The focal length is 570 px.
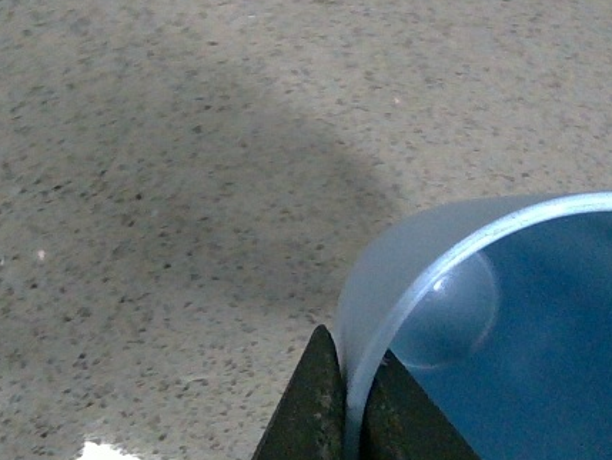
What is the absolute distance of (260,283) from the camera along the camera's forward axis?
0.722 feet

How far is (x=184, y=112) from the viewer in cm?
21.5

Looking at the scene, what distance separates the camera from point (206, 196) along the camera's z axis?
0.215 metres

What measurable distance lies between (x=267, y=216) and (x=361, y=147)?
2.11 inches

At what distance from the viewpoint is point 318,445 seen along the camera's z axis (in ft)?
0.230

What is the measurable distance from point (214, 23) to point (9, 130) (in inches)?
3.44

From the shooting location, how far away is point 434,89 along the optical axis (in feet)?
0.873

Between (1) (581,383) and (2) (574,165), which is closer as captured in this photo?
(1) (581,383)

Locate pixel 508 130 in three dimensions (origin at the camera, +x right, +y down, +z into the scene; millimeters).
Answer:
(99, -48, 283)

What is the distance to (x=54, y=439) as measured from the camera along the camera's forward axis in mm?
184

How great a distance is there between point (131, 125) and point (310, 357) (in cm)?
14.5

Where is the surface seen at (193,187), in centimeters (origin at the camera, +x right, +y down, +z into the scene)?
(-4.2, -1.6, 21.3)

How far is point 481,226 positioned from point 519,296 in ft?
0.309

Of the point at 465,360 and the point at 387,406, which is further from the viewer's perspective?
the point at 465,360

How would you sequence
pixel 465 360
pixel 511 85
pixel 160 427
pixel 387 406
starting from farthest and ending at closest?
pixel 511 85
pixel 160 427
pixel 465 360
pixel 387 406

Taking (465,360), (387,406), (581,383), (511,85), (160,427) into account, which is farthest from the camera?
(511,85)

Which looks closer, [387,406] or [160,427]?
[387,406]

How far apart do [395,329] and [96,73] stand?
167 mm

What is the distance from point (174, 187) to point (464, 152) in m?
0.138

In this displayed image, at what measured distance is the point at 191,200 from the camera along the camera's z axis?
0.696 feet

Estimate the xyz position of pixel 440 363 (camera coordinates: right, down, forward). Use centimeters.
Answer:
(4.1, 4.1, 17.4)

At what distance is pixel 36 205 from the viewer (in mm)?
189

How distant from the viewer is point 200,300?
0.210 m
